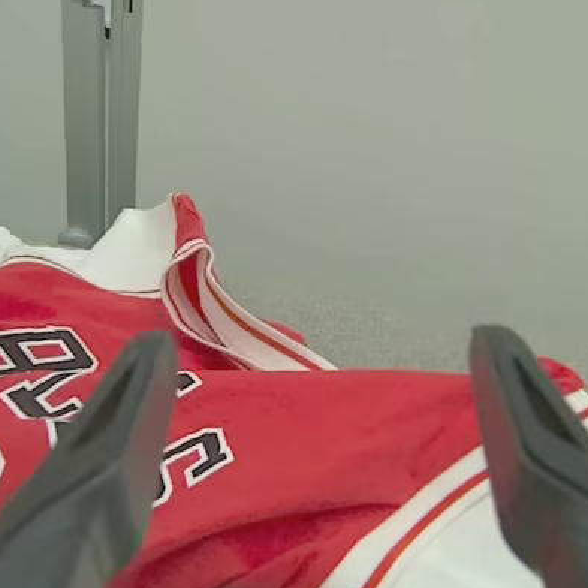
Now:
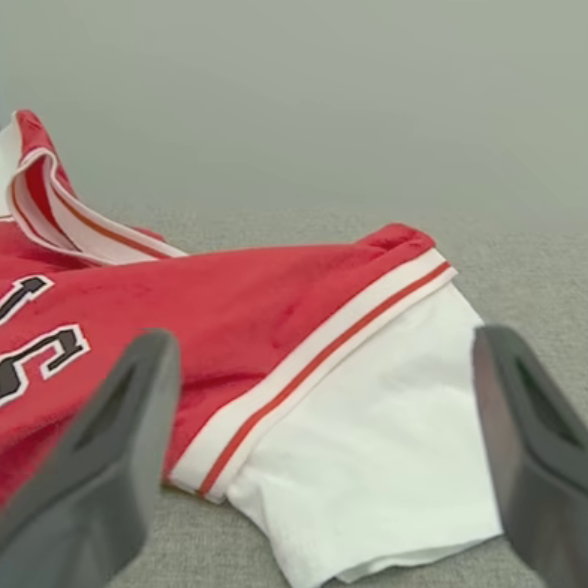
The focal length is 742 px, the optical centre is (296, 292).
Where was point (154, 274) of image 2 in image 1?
[301, 385]
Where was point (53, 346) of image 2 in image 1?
[197, 450]
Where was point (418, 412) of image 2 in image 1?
hidden
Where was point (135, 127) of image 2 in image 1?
[259, 200]
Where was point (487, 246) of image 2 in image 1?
out of view
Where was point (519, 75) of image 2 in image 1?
out of view
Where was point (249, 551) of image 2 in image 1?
out of view
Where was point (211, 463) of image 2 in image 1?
out of view
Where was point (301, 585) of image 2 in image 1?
out of view
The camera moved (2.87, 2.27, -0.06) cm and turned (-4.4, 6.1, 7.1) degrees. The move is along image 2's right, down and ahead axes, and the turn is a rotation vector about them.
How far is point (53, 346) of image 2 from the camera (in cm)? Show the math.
In image 1: (197, 450)
Lens distortion: small
With the camera's turn undone = (197, 450) rotated by (4.4, -6.1, -7.1) degrees = (134, 410)
Shift in x = 134 - 53 = 81 px
Pixels from centre = 134 - 296 = -162 px
Depth = (focal length * move right - pixels from centre * move ahead) / shift = (742 * 2.87 - (-162) * (-0.06)) / 81 = (2129.54 - 9.72) / 81 = 2119.82 / 81 = 26.2 cm
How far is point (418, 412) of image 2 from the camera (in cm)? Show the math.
In image 1: hidden, so can't triangulate
Estimated depth ~ 27.8 cm
